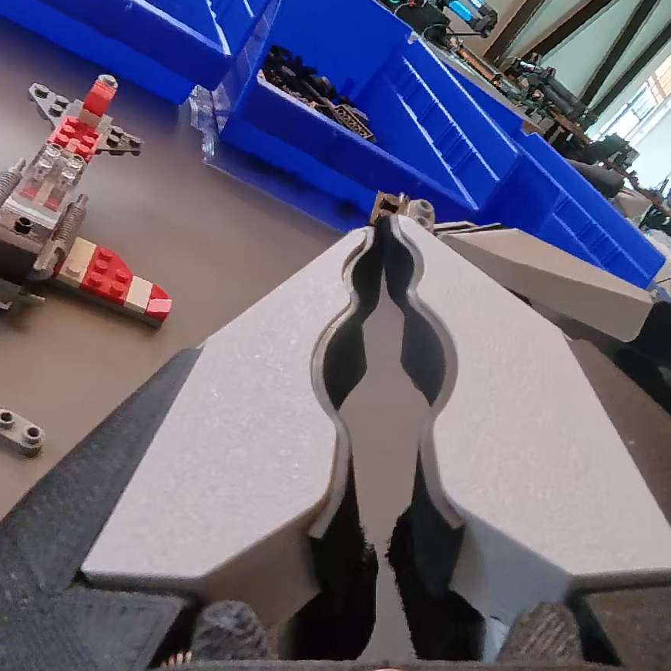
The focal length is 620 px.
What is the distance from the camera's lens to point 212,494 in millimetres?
76

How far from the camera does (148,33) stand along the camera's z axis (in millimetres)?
352

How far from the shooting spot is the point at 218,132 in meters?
0.411

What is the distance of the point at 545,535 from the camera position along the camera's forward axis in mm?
68

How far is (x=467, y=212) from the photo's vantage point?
18.19 inches

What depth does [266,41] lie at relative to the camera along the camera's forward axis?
0.353 metres

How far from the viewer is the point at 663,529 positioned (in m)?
0.067
